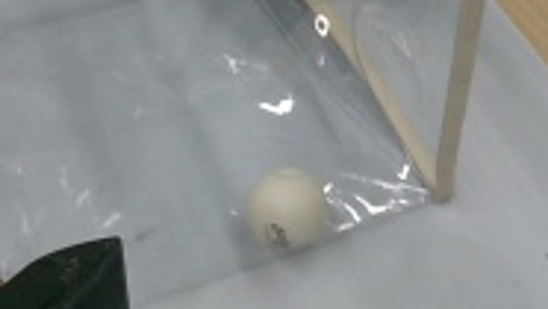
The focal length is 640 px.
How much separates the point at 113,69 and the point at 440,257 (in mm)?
221

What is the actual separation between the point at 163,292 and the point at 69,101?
0.444ft

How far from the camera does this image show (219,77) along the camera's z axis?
1.306 ft

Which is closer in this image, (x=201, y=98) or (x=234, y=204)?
(x=234, y=204)

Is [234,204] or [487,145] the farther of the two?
[487,145]

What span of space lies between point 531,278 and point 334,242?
0.342 ft

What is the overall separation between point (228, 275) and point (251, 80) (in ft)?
0.430

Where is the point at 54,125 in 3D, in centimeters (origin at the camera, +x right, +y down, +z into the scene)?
(-11.9, -1.5, 37.3)

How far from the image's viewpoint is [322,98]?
389 millimetres

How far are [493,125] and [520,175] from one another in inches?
1.53

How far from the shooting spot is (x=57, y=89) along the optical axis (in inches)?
15.32

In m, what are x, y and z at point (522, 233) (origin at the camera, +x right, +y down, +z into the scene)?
(0.135, 0.043, 0.331)

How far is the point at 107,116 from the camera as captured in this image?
1.240ft

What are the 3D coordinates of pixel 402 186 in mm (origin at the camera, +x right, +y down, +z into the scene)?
(71, 18, 350)

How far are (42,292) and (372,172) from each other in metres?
0.292

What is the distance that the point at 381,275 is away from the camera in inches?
12.44

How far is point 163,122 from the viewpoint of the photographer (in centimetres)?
37.6

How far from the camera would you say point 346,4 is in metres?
0.439

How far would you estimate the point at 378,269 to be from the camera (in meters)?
0.318

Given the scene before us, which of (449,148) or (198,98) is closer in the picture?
(449,148)

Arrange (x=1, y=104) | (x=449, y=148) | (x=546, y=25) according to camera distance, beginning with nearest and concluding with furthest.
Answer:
(x=449, y=148)
(x=1, y=104)
(x=546, y=25)

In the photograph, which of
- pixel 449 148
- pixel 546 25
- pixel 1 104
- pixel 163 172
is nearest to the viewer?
pixel 449 148

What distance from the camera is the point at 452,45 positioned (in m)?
0.282
